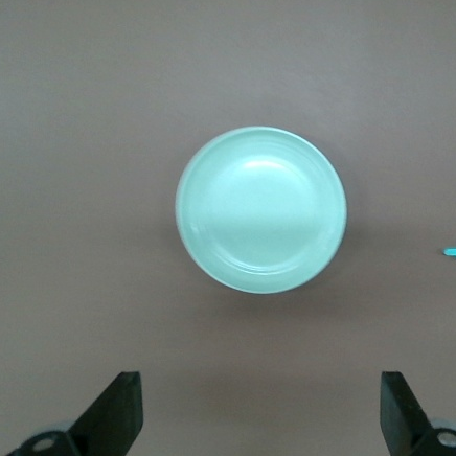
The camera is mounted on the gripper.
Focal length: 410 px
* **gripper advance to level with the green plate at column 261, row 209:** 33.9 cm
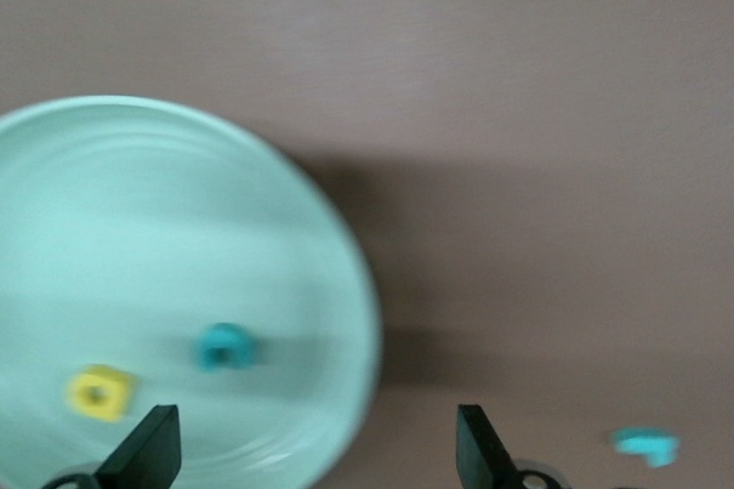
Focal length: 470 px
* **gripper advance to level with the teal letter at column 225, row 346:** 5.1 cm
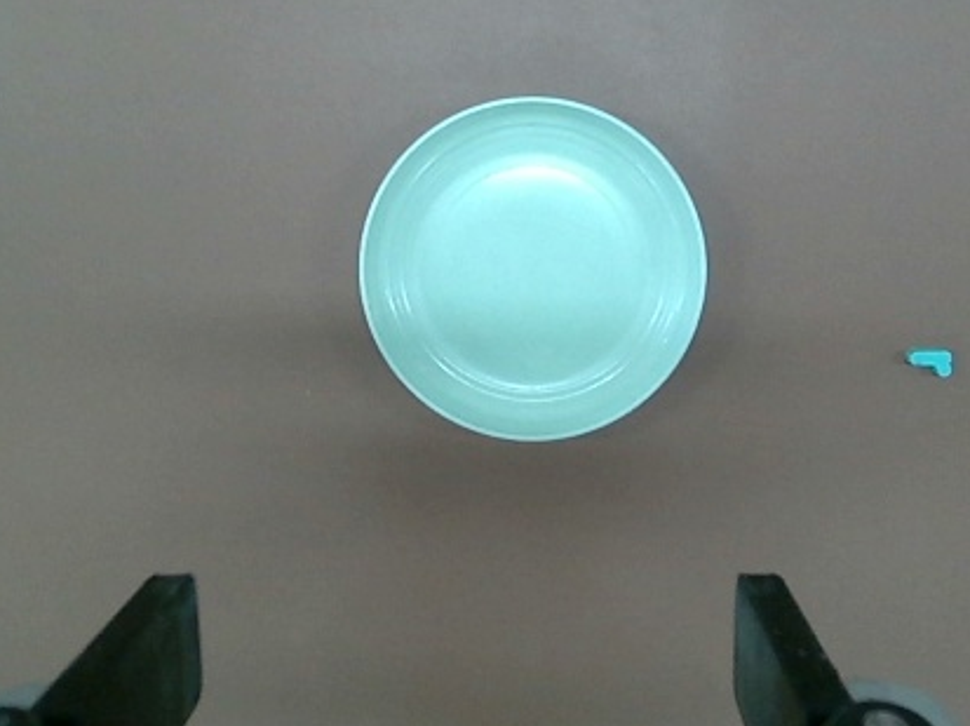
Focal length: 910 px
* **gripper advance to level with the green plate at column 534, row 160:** 37.6 cm
